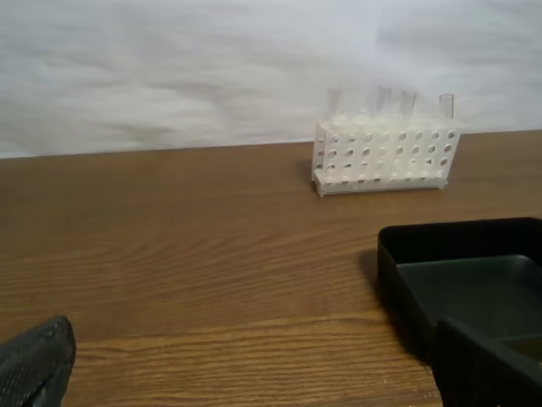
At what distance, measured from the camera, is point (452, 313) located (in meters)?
0.328

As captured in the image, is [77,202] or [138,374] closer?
[138,374]

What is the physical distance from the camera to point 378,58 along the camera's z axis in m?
0.598

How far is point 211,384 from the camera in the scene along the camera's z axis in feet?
0.855

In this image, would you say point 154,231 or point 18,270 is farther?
point 154,231

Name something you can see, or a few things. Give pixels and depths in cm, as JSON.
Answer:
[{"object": "rack", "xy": [385, 158], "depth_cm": 47.2}, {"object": "tray", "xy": [494, 287], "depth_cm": 35.4}, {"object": "white wall", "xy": [122, 68], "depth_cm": 53.1}]

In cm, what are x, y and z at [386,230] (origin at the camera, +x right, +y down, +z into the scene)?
(11.2, 2.6, 36.1)

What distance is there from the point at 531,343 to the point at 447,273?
103 mm

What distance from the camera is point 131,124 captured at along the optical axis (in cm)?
57.9

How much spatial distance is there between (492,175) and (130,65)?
0.561m

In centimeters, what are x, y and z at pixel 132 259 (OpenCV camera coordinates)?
(-14.5, 5.8, 37.4)

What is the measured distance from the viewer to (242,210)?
0.459 meters

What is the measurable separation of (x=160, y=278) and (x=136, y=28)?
1.202 ft

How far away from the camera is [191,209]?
45.9 centimetres

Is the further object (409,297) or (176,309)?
(176,309)

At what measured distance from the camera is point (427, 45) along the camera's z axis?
60.2 cm

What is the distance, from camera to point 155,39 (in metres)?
0.519

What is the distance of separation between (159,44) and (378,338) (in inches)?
18.84
